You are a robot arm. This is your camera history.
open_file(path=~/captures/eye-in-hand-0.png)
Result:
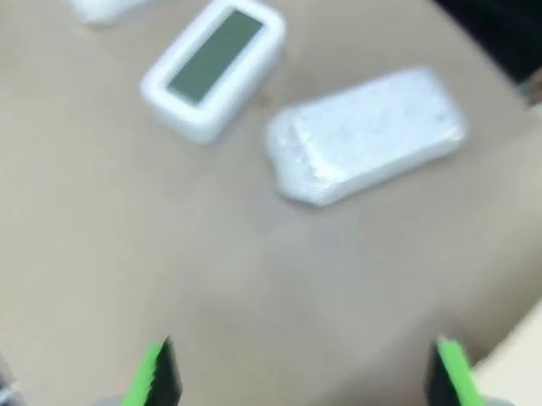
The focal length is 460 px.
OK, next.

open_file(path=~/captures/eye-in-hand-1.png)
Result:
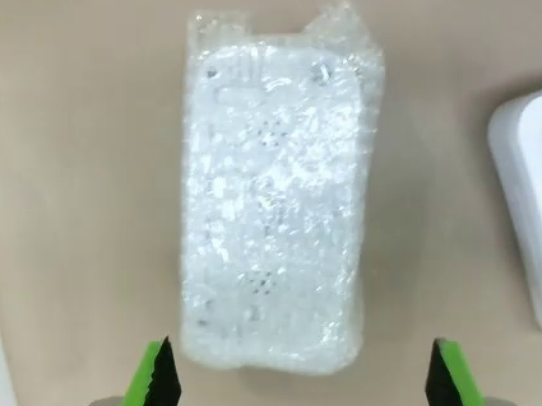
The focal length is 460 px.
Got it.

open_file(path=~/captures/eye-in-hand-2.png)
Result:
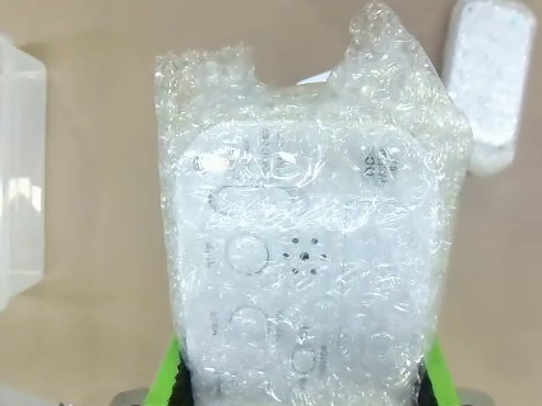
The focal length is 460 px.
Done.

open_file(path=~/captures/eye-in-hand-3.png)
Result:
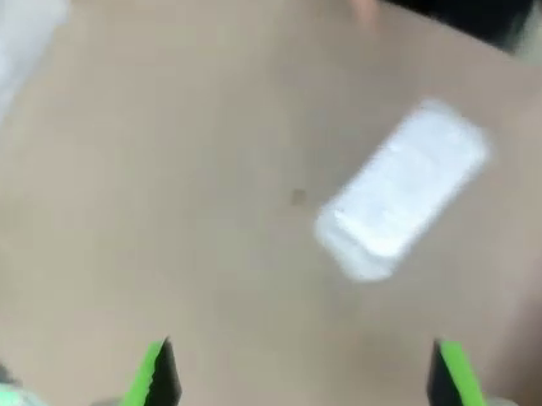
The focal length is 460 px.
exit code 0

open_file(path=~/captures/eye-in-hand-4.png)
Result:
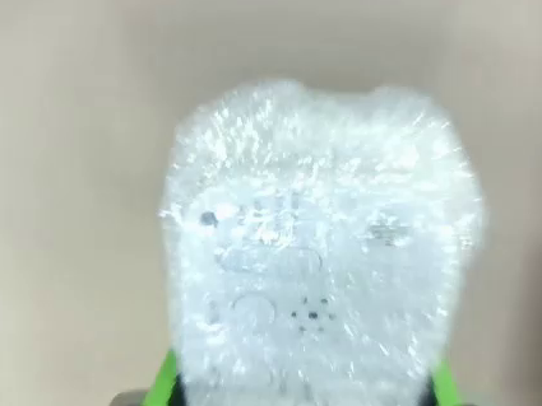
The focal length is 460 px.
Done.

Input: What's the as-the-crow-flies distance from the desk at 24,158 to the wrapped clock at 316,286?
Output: 12.2 inches
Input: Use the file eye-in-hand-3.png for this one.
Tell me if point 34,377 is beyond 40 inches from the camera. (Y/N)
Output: N
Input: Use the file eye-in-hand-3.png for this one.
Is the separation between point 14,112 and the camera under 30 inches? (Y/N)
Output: Y
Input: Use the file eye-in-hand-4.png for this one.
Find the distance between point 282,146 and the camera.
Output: 4.1 inches
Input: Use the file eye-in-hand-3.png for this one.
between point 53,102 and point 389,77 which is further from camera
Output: point 53,102
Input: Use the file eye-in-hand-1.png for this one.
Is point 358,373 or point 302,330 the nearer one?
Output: point 302,330
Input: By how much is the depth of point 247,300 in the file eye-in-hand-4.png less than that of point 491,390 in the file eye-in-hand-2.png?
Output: 12.9 inches
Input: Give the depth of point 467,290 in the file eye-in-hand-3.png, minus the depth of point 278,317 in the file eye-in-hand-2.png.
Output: 11.3 inches
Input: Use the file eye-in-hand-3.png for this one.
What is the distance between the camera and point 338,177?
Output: 17.8 inches
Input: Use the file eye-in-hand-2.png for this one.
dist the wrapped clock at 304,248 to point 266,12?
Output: 16.8 inches
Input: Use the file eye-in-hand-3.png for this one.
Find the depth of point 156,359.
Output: 4.7 inches
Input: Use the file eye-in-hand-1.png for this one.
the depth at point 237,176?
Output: 7.5 inches
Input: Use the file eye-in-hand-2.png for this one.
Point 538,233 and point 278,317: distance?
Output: 16.0 inches
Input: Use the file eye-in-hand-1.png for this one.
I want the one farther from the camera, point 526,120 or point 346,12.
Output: point 346,12
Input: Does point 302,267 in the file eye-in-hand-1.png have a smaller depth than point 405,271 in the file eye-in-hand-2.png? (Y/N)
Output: N
